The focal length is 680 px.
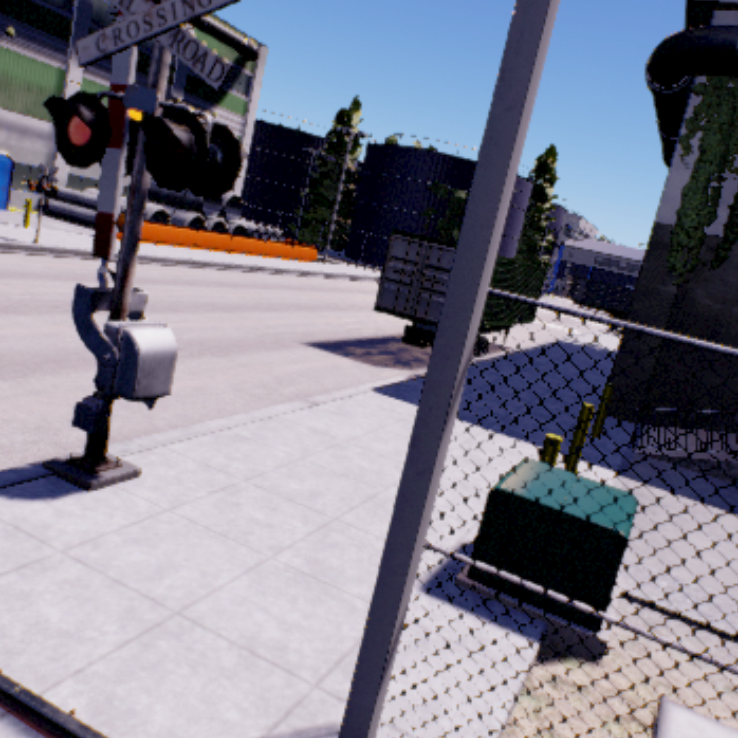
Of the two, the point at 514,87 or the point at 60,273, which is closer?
the point at 514,87

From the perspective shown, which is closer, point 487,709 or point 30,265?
point 487,709

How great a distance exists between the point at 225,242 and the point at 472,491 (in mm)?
33429

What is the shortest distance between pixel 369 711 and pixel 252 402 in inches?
336

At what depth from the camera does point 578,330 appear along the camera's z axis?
4652cm

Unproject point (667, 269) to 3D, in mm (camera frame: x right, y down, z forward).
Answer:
(7263, -2430, 15983)

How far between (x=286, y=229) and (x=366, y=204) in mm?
8835

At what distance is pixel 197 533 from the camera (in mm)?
6612

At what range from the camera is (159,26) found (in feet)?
20.8

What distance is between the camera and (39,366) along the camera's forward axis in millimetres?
11598

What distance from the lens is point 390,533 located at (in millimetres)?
3903

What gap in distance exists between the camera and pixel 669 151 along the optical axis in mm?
23481

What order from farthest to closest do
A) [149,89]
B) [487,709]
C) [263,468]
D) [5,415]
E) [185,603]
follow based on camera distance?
[5,415] → [263,468] → [149,89] → [185,603] → [487,709]

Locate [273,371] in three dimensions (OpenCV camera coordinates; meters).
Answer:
(-2.05, 0.03, 14.94)

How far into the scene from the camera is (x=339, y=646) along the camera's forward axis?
5.34 m

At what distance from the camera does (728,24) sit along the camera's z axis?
14949 millimetres

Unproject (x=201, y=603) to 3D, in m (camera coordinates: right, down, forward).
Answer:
(-1.31, 1.86, 5.52)

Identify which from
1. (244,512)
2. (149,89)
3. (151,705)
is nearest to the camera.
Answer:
(151,705)

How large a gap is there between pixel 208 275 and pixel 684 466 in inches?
848

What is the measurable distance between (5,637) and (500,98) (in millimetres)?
4613

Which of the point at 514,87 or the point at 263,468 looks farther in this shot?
the point at 263,468

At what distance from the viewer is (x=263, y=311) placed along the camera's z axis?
22887 millimetres

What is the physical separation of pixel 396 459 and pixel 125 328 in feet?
15.2
